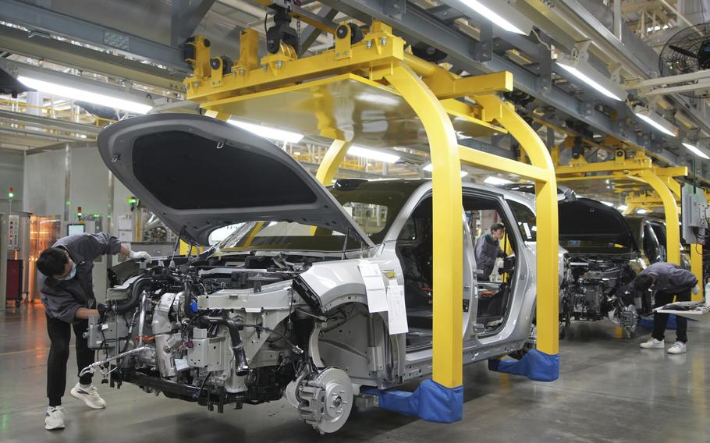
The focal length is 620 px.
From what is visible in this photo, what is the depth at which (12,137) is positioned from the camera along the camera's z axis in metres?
16.7

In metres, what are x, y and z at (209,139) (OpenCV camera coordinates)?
(-0.83, -0.47, 3.56)

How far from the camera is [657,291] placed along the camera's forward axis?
8430mm

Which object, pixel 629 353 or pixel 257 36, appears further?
pixel 629 353

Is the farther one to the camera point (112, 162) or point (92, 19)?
point (92, 19)

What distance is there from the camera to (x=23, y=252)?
13.0 metres

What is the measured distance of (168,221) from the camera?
15.5ft

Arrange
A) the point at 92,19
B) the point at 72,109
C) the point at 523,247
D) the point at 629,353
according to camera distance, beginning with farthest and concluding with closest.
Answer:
the point at 72,109, the point at 629,353, the point at 523,247, the point at 92,19

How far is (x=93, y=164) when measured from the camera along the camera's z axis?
45.5 feet

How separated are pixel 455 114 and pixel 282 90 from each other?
1.67 m

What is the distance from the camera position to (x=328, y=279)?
11.4ft

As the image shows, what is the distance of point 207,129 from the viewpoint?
343cm

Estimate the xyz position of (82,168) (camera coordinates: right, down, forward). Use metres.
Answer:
(-6.10, -1.18, 13.90)

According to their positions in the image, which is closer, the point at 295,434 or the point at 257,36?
the point at 295,434

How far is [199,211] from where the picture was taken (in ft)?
15.0

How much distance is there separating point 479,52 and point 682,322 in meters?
4.70

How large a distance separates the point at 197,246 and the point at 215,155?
4.62 feet

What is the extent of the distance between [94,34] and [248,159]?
78.2 inches

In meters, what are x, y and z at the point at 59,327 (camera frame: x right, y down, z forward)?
(-2.15, 0.77, 4.53)

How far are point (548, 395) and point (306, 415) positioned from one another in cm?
292

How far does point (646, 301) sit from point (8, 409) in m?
8.09

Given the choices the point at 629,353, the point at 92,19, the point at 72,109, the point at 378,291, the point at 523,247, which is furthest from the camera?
the point at 72,109

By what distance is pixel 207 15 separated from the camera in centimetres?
573
